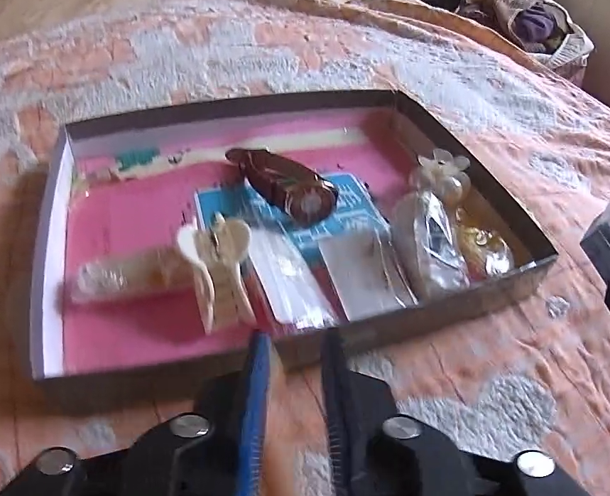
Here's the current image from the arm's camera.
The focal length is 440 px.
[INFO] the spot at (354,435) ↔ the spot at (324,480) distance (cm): 13
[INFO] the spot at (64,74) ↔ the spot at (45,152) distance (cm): 18
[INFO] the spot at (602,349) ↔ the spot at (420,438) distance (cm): 25
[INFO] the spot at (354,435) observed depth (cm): 8
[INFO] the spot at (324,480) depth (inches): 7
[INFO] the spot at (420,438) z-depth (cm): 8
